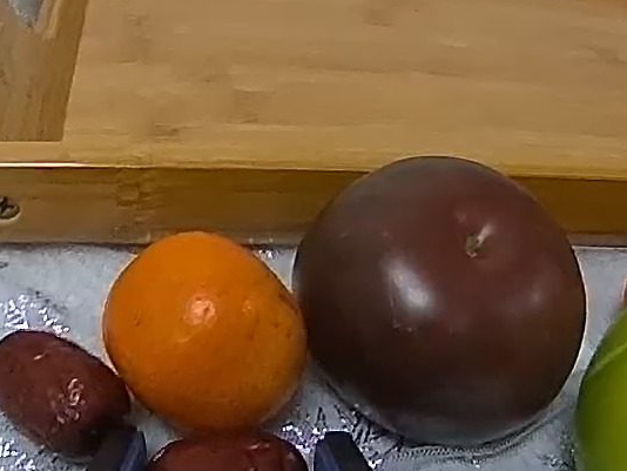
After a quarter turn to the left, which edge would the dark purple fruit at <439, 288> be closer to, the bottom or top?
top
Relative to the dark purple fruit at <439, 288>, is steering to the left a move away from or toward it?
away from
